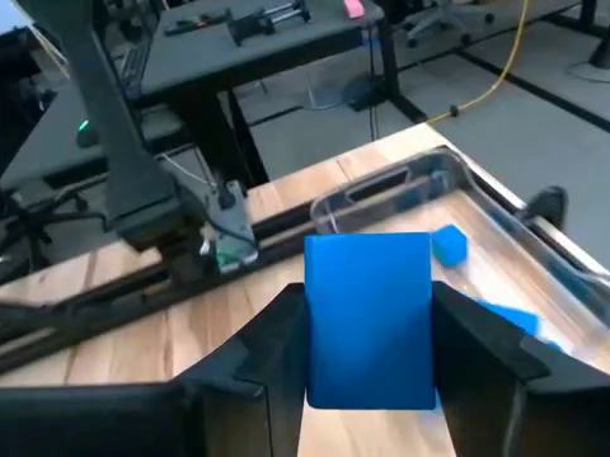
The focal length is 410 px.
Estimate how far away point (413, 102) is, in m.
2.578
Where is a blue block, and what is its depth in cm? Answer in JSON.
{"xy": [370, 316], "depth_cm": 9.4}
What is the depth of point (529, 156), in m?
1.927
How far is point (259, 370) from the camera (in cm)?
6.3
